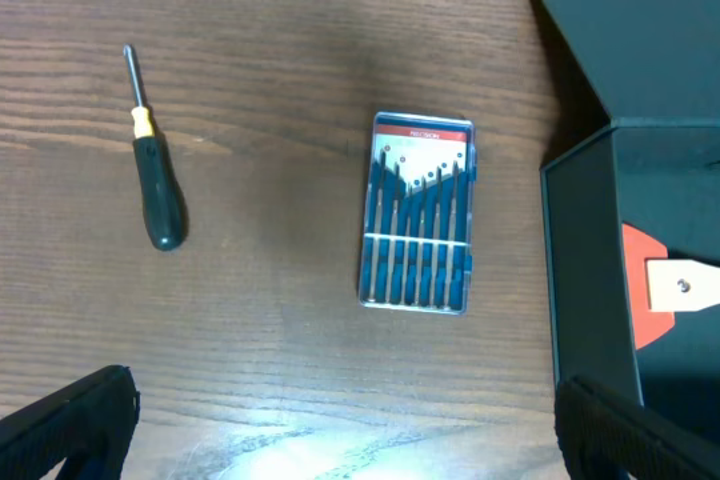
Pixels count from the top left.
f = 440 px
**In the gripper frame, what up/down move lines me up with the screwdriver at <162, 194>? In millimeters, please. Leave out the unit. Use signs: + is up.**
-23

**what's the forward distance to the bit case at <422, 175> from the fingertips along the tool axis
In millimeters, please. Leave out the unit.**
218

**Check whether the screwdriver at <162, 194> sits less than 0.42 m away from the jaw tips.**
yes

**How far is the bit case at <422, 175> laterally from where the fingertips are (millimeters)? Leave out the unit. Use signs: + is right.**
50

